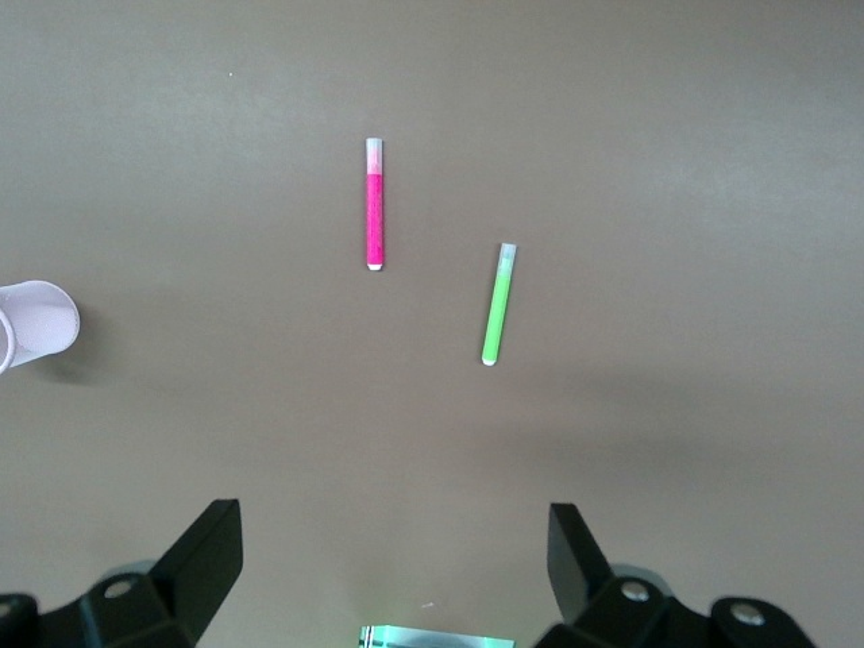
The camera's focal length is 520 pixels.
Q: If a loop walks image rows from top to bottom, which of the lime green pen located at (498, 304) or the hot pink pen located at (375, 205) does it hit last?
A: the lime green pen
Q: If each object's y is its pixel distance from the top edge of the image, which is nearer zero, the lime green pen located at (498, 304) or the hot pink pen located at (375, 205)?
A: the hot pink pen
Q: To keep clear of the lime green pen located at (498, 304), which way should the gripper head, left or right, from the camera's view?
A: left
